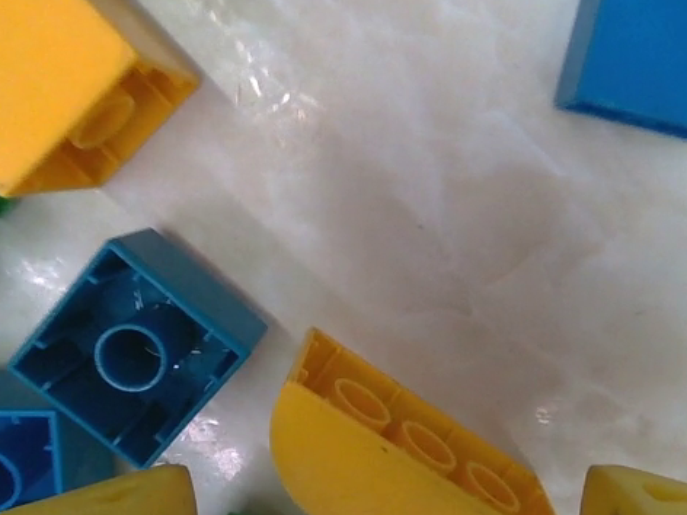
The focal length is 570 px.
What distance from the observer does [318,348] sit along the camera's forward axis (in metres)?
0.118

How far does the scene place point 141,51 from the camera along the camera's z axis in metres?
0.093

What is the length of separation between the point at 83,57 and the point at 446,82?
65 mm

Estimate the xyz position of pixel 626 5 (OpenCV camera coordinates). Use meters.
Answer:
(0.049, -0.044, 0.097)

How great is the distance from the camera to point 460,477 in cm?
11.2

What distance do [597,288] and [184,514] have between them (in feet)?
0.302

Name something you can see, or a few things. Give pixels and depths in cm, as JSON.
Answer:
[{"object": "blue block", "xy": [684, 25], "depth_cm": 9.7}, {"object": "upturned blue brick", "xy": [139, 345], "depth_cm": 11.4}, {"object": "curved yellow brick", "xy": [408, 483], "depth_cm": 9.8}, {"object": "yellow block", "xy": [37, 54], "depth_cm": 8.9}]

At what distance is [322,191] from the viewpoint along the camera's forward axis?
0.396ft

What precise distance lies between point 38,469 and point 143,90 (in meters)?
0.076

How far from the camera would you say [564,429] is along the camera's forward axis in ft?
0.413

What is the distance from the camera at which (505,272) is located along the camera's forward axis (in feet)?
0.397

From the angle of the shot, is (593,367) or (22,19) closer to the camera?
(22,19)

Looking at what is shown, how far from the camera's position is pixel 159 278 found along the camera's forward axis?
0.106 m

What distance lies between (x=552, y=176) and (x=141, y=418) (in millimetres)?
98

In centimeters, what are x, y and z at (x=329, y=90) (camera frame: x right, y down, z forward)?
(-0.3, -3.4, 11.7)

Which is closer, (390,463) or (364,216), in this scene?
(390,463)

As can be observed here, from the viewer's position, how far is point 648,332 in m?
0.121
